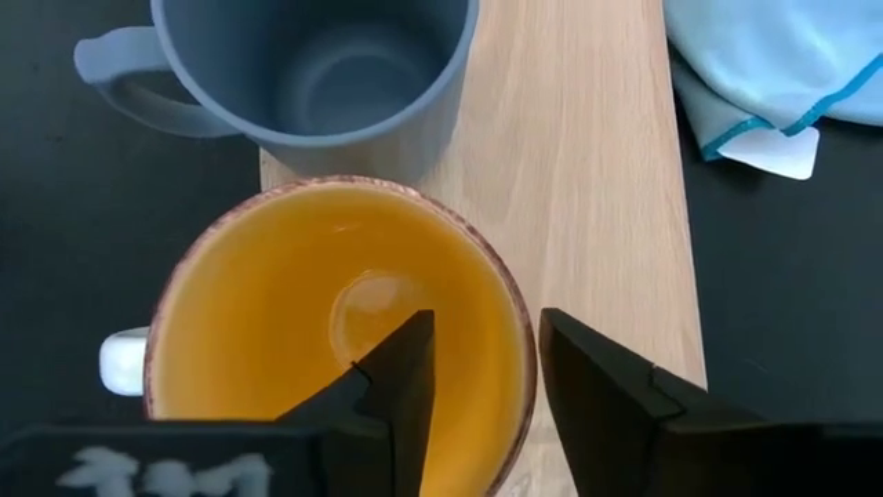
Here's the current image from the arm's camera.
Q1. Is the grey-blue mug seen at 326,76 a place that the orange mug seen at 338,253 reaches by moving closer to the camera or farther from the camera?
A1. farther

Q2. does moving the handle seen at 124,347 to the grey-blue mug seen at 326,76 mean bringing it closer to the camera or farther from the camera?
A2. farther

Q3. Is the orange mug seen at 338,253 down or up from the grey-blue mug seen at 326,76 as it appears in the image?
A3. down

